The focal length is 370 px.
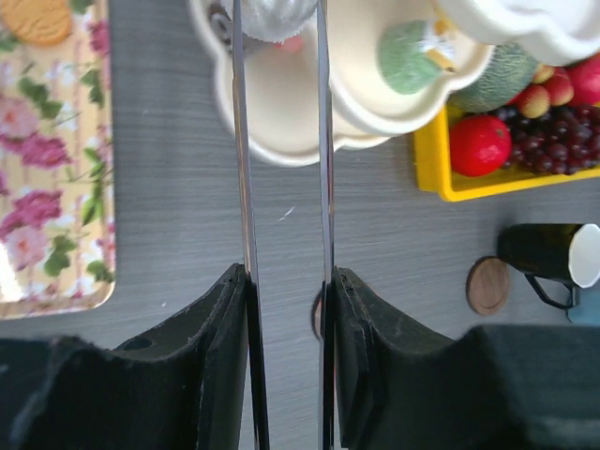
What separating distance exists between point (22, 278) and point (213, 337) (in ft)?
1.05

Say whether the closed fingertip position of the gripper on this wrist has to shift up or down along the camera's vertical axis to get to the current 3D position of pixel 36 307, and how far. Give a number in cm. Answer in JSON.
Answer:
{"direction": "down", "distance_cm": 5.0}

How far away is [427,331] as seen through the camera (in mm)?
79

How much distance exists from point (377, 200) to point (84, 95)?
0.33 m

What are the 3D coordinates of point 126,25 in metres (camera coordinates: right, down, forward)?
(-0.161, -0.185, 0.335)

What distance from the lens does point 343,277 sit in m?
0.12

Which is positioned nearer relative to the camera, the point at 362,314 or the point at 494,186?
the point at 362,314

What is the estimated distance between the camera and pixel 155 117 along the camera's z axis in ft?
1.15

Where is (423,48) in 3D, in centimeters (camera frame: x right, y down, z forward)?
(9.2, -13.5, 27.6)

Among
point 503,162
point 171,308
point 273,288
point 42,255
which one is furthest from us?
point 503,162

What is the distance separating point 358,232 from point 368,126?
0.20 meters

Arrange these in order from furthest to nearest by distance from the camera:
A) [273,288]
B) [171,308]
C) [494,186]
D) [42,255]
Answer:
[494,186] → [273,288] → [171,308] → [42,255]

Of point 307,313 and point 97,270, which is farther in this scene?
point 307,313

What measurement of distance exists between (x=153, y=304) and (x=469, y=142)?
0.41 m

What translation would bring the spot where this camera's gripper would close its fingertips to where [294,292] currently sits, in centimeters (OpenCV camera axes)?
(-0.4, 5.8, 27.5)

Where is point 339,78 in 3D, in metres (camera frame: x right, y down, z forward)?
(0.028, -0.107, 0.264)

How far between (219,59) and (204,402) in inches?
13.98

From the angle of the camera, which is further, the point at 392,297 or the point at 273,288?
the point at 392,297

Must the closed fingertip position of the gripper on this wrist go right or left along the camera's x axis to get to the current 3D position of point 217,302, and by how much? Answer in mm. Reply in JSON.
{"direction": "left", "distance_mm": 19}

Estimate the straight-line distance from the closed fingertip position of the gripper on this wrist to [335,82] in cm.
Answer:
16.8

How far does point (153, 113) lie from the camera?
349 millimetres

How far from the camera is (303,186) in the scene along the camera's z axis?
1.380ft

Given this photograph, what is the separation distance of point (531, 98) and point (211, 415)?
0.55m

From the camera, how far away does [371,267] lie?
0.47 meters

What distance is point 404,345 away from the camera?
6.7 centimetres

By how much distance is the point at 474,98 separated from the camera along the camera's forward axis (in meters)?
0.42

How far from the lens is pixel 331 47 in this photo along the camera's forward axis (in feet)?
0.86
